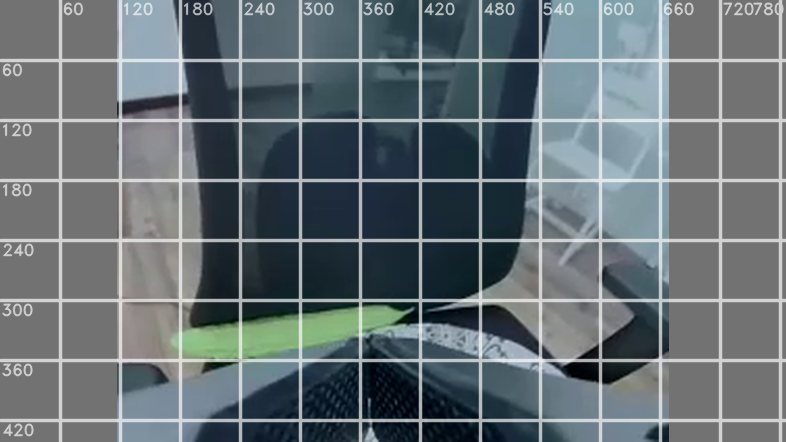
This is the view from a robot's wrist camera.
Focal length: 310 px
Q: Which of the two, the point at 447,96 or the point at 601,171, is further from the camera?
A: the point at 601,171
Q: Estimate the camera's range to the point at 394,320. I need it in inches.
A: ~17.8 in
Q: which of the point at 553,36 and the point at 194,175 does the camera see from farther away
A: the point at 553,36
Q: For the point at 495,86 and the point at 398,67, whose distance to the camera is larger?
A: the point at 495,86
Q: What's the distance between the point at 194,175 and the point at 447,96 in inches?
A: ~49.0 in
